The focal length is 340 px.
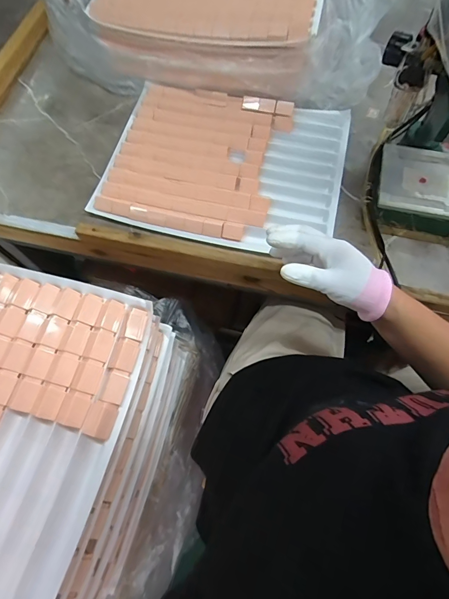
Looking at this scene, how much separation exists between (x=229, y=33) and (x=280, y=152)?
0.651ft

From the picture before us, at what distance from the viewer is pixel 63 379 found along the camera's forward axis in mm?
383

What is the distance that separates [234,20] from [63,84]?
1.186 feet

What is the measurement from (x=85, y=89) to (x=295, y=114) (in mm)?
405

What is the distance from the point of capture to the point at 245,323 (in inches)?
45.86

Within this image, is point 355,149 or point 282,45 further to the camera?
point 355,149

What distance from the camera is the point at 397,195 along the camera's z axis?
51.0 centimetres

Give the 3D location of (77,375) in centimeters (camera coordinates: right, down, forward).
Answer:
(-16.7, 8.6, 38.6)

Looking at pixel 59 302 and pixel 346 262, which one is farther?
pixel 59 302

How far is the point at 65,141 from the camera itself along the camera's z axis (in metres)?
0.63

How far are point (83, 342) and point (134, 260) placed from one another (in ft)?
0.67

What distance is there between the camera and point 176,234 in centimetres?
53.7

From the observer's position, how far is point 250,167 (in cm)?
56.9

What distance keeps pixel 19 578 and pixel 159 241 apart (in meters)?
0.42

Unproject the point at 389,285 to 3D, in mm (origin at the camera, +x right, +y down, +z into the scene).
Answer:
(178, -15, 366)

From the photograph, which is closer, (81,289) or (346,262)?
(346,262)

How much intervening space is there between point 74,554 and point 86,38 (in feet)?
2.57

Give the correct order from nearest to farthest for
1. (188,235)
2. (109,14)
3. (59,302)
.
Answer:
1. (59,302)
2. (188,235)
3. (109,14)

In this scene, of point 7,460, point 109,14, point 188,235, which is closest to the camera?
point 7,460

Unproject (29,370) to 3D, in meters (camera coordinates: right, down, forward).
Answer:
(-0.222, 0.081, 0.387)

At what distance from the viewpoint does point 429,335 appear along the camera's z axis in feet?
1.22

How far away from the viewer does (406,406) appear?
279 mm

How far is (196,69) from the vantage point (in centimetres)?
59.4
